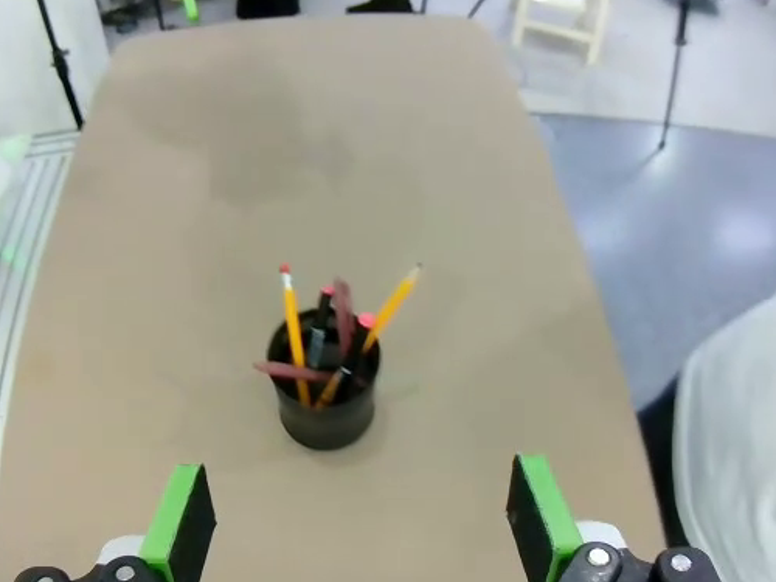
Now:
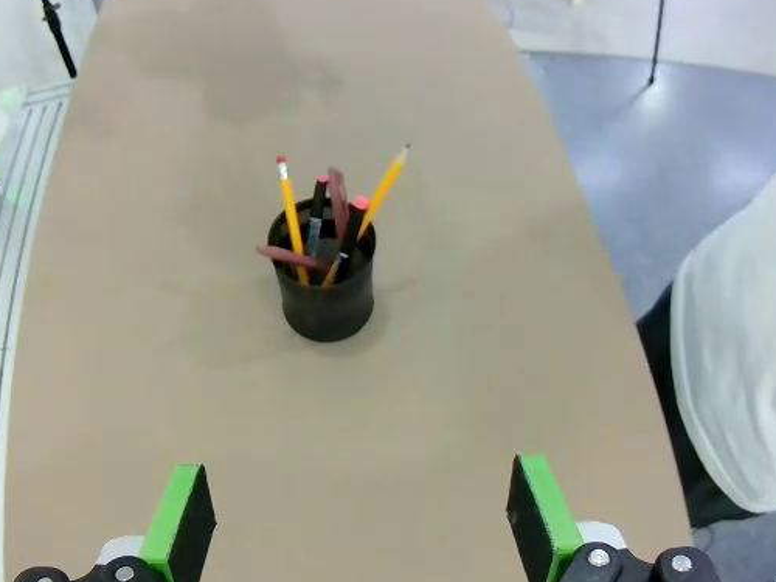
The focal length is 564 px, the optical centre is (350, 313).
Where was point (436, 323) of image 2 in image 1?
[441, 434]
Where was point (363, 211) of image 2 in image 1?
[369, 329]
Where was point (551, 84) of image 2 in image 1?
[562, 147]
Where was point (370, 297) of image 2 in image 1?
[372, 406]
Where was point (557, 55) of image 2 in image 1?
[569, 117]
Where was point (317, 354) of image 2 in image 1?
[316, 462]
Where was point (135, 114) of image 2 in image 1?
[137, 184]
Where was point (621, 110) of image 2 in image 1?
[631, 176]
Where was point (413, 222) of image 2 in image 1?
[421, 323]
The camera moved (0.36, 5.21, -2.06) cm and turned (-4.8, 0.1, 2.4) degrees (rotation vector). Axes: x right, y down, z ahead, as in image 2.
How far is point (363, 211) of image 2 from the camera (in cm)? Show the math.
Match in image 1: (369, 329)
Lens distortion: small
Corrected for the turn = (369, 329) rotated by (4.8, -0.1, -2.4) degrees = (368, 281)
Shift in y = 281 - 211 = 70 px
Pixels from centre = 281 - 313 = -32 px
Depth = (focal length × move down - pixels from centre × move ahead) / shift = (564 × 5.21 - (-32) × (-2.06)) / 70 = (2938.44 - 65.92) / 70 = 2872.52 / 70 = 41.0 cm
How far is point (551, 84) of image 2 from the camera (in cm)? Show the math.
Match in image 1: (562, 147)
Lens distortion: too large to triangulate
Estimated depth ≈ 203.6 cm
